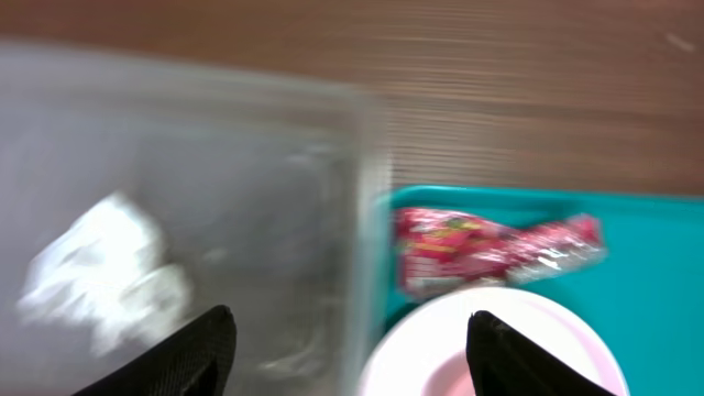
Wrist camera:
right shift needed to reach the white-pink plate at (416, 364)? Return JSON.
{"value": true}
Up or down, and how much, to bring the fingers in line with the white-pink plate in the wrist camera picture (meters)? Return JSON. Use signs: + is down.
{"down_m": 0.137}
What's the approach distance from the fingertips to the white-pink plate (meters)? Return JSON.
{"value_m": 0.099}
